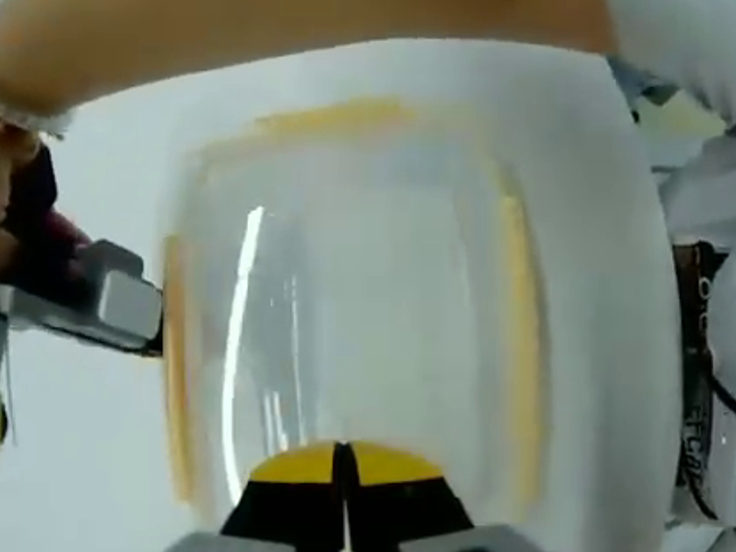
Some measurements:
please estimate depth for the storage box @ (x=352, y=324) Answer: 21 centimeters
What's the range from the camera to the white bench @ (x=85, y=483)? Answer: 21 centimeters
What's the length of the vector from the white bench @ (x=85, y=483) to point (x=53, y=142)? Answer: 34 centimeters
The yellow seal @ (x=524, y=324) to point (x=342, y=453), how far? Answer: 14 centimeters
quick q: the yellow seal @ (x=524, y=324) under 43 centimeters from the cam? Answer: yes
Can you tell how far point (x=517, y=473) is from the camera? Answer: 18 centimeters
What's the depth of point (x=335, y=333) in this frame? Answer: 21 centimeters
